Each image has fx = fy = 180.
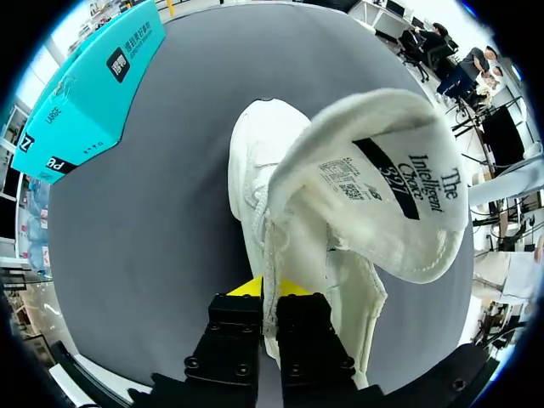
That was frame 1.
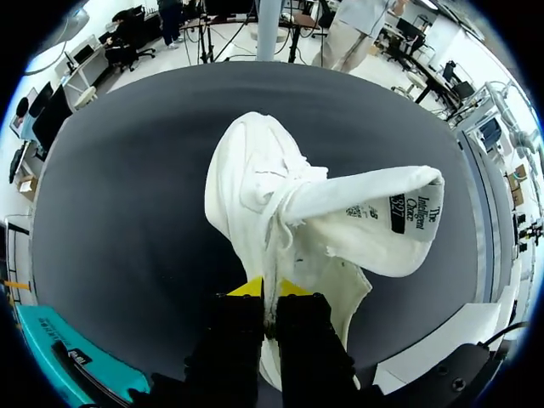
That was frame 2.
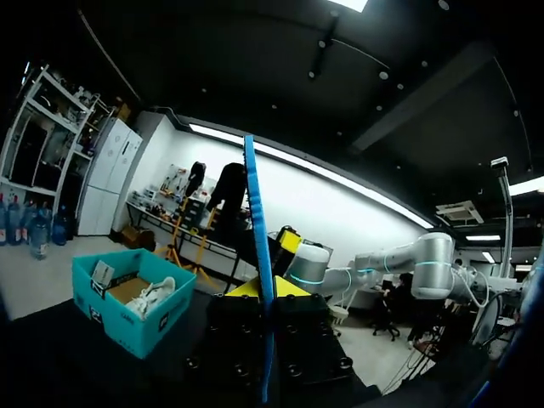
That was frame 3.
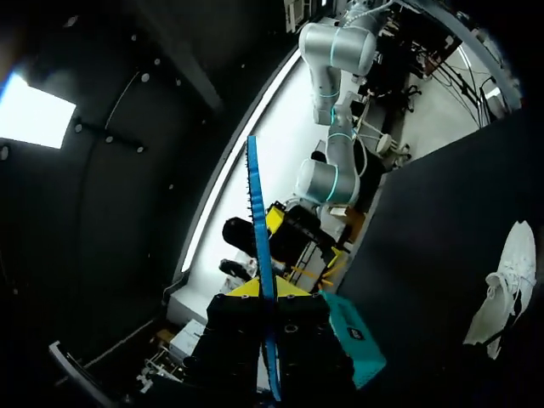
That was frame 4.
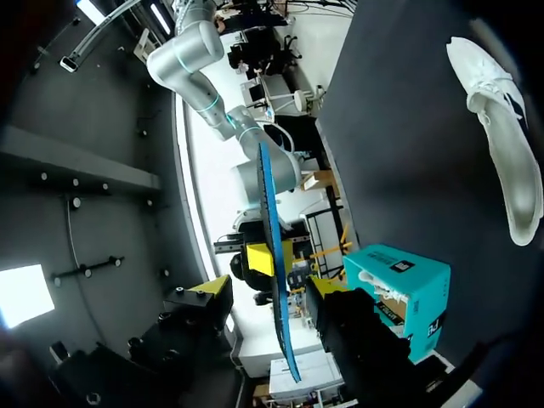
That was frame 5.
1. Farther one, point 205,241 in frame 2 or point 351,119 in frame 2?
point 351,119 in frame 2
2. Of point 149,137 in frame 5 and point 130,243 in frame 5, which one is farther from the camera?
point 149,137 in frame 5
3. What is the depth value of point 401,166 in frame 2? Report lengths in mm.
287
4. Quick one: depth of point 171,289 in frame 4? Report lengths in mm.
3050
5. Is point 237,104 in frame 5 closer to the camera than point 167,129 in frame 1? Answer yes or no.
no
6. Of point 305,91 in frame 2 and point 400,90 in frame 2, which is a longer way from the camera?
point 400,90 in frame 2
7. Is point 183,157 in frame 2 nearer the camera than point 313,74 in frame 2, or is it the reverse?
point 183,157 in frame 2
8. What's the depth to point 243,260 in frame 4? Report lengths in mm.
3314
